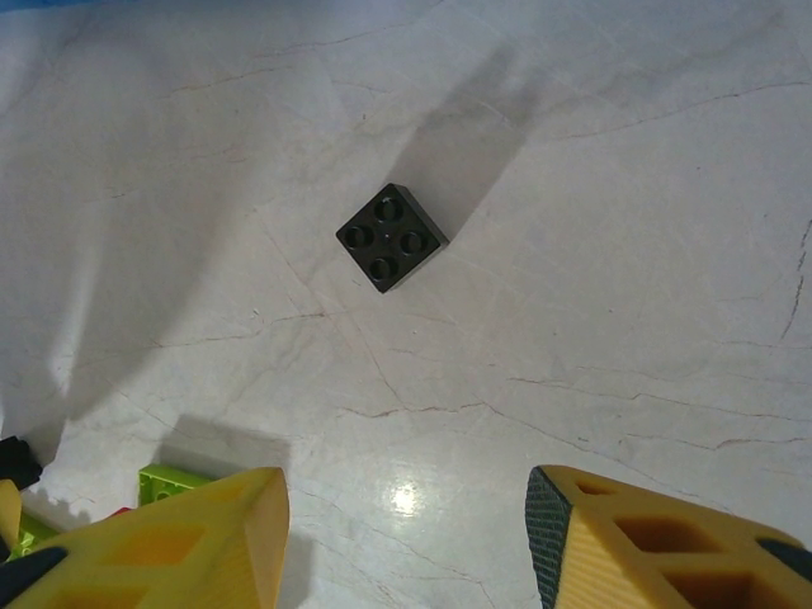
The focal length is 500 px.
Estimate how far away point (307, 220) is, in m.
0.225
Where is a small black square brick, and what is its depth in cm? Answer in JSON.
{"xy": [390, 237], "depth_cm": 19.6}
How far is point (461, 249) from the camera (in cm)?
20.7
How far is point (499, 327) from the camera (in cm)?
20.8
